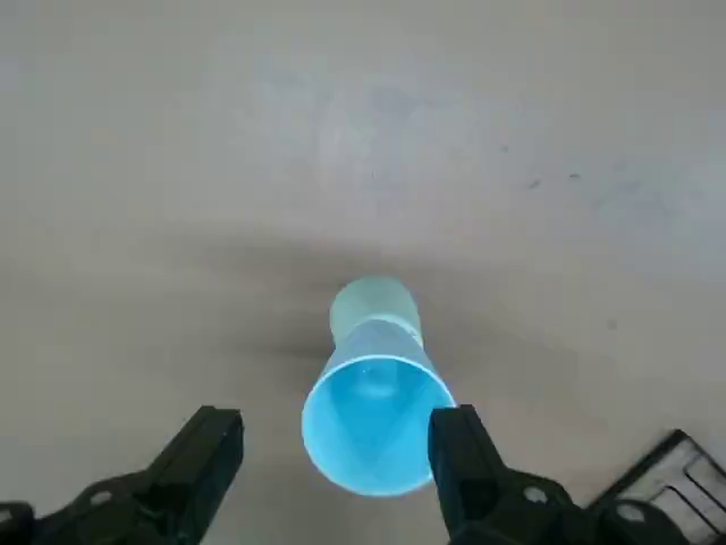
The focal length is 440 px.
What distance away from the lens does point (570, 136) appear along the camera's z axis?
0.351 m

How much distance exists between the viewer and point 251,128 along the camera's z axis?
0.336 m

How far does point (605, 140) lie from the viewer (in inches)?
13.92

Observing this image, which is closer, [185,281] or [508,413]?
[185,281]

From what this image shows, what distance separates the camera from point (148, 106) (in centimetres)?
32.8

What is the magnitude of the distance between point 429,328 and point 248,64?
25.3 cm

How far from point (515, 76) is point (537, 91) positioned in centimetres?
2.1

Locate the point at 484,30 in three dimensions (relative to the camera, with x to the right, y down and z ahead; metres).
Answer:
(0.090, -0.189, 0.332)

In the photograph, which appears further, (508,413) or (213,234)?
(508,413)

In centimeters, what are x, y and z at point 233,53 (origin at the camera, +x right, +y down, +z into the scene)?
(-10.0, -16.7, 32.5)

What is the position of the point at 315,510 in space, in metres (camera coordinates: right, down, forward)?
(-0.047, 0.216, 0.404)

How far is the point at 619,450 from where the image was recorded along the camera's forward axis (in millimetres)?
411

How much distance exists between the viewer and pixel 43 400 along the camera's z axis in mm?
368

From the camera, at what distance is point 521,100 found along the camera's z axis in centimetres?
34.4

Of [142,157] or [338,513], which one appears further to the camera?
[338,513]

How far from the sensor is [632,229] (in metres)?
0.369

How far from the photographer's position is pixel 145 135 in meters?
0.332

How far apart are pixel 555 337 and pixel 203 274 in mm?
305

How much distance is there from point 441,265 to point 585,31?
21.2 cm

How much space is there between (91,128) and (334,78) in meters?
0.188

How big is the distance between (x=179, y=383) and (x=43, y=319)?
12.0cm
